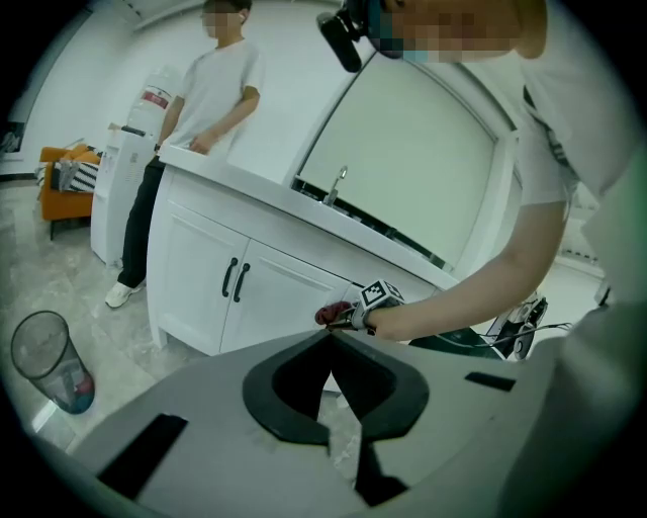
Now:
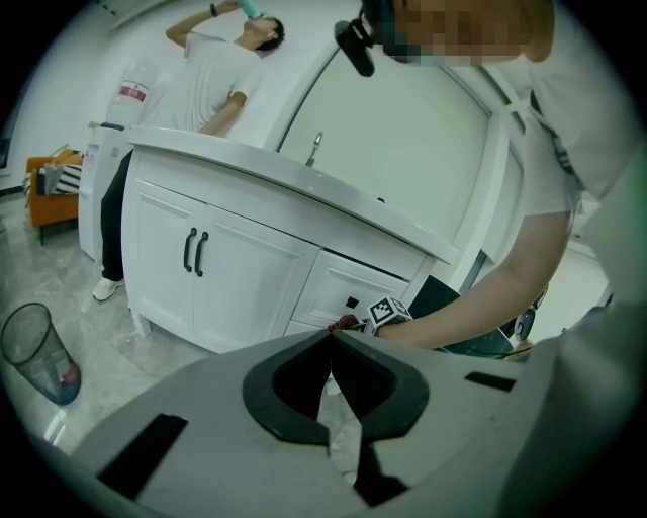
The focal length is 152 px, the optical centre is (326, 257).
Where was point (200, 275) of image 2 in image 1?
[237, 301]
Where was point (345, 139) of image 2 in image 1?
[359, 166]
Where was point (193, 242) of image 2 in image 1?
[233, 271]
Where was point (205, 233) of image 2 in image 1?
[246, 264]
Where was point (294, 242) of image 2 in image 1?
[323, 275]
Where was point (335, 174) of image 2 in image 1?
[348, 200]
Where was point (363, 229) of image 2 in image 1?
[384, 266]
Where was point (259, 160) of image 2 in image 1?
[305, 209]
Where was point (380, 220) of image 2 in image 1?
[400, 261]
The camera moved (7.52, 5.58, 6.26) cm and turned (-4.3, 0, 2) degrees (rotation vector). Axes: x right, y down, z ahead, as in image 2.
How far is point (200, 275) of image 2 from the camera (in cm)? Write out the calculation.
Match in image 1: (237, 301)
Lens distortion: too large to triangulate
Estimated depth ≈ 32.6 cm
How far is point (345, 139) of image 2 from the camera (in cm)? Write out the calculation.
Match in image 1: (359, 166)
Lens distortion: too large to triangulate
Estimated depth ≈ 78.1 cm
